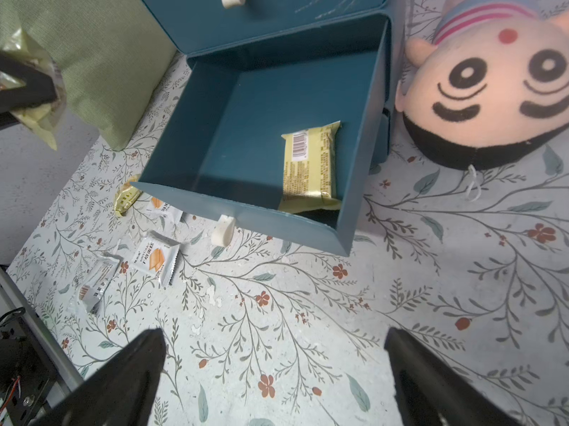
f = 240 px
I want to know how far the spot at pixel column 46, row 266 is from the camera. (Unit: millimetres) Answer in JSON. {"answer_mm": 446}
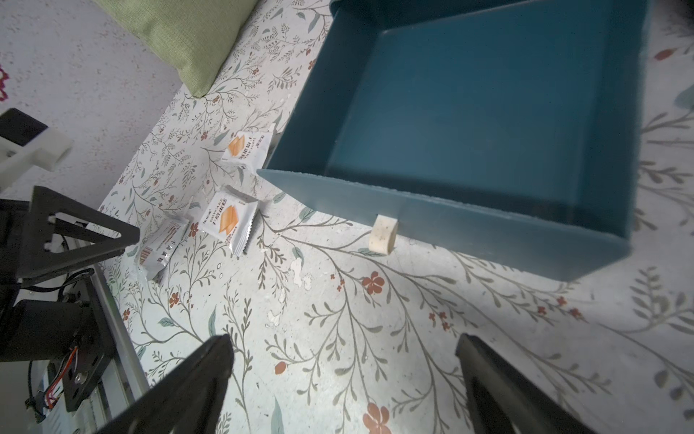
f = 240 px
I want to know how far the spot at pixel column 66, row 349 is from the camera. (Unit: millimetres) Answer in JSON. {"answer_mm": 300}
